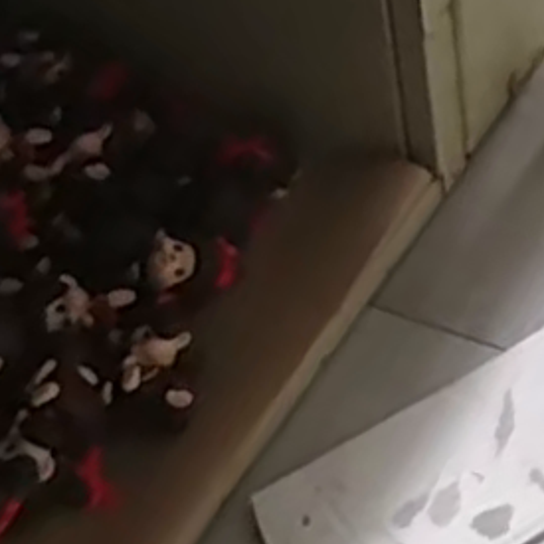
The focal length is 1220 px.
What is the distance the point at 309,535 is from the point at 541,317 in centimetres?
10.3

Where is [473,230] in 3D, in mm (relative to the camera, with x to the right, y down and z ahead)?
(69, -14, 414)

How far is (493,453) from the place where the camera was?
339 millimetres

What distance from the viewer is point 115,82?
0.428m

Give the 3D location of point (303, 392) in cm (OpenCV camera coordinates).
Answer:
(1.0, 3.5, 36.3)

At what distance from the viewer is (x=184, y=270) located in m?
0.376

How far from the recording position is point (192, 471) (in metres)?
0.343

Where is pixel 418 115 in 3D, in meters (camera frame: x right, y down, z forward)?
(0.048, -0.051, 0.394)

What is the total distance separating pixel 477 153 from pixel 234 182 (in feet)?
0.316

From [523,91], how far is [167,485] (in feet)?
0.677

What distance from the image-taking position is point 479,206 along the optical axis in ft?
1.384

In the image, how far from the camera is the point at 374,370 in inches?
14.48

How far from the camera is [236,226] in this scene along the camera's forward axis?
0.396 metres

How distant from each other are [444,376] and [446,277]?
4.5 cm

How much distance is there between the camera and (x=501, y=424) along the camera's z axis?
1.138 ft

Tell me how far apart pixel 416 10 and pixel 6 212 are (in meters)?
0.141

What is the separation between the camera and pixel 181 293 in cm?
37.3

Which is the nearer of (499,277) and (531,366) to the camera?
(531,366)

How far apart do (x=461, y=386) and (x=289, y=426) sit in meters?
0.052

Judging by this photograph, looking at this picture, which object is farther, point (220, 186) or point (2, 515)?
point (220, 186)

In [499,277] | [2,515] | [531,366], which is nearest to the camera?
[2,515]

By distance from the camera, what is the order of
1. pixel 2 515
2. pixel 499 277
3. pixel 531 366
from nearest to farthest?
1. pixel 2 515
2. pixel 531 366
3. pixel 499 277
